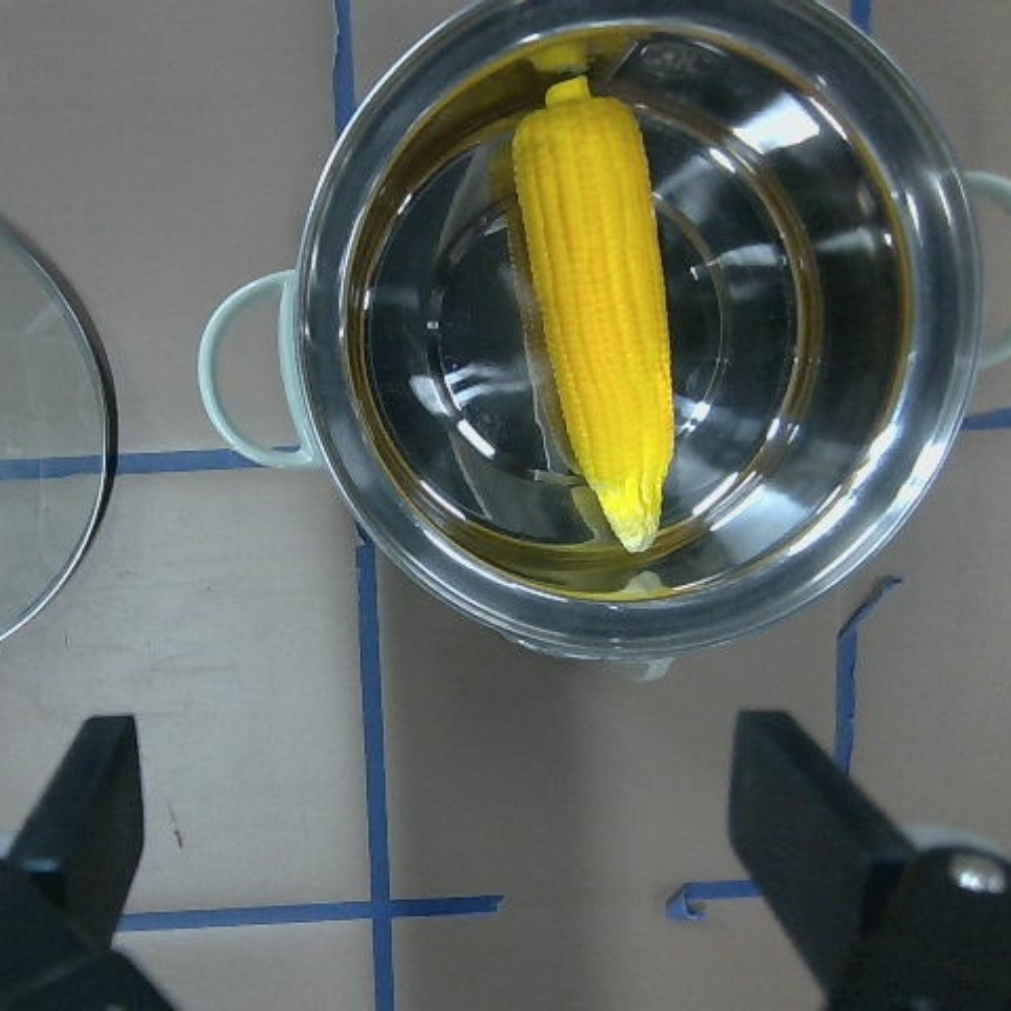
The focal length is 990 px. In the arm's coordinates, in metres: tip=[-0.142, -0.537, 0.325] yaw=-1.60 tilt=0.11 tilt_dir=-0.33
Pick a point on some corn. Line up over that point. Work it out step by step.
Corn: at (582, 173)
Going straight down, the gripper lands at: (390, 555)
Offset right in the picture ≈ 0.076 m
Offset up in the picture ≈ 0.138 m
Picture right, in the arm's axes = (cos(yaw), sin(yaw)) = (cos(-1.60), sin(-1.60)) = (-0.029, -1.000)
Picture up, in the arm's axes = (-sin(yaw), cos(yaw)) = (1.000, -0.029)
Move = offset right × picture right + offset up × picture up = 0.076 × (-0.029, -1.000) + 0.138 × (1.000, -0.029) = (0.136, -0.080) m
New position = tip + move = (-0.142, -0.537) + (0.136, -0.080) = (-0.006, -0.617) m
Distance to move = √(0.136² + (-0.080)²) = 0.158 m
Lined up before moving (within 0.02 m)? 0.158 ≥ 0.02, so no
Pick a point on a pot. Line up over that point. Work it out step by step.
Pot: at (811, 188)
Going straight down, the gripper lands at: (390, 555)
Offset right in the picture ≈ 0.165 m
Offset up in the picture ≈ 0.133 m
Picture right, in the arm's axes = (cos(yaw), sin(yaw)) = (cos(-1.60), sin(-1.60)) = (-0.029, -1.000)
Picture up, in the arm's axes = (-sin(yaw), cos(yaw)) = (1.000, -0.029)
Move = offset right × picture right + offset up × picture up = 0.165 × (-0.029, -1.000) + 0.133 × (1.000, -0.029) = (0.128, -0.169) m
New position = tip + move = (-0.142, -0.537) + (0.128, -0.169) = (-0.014, -0.706) m
Distance to move = √(0.128² + (-0.169)²) = 0.212 m
Lined up before moving (within 0.02 m)? 0.212 ≥ 0.02, so no
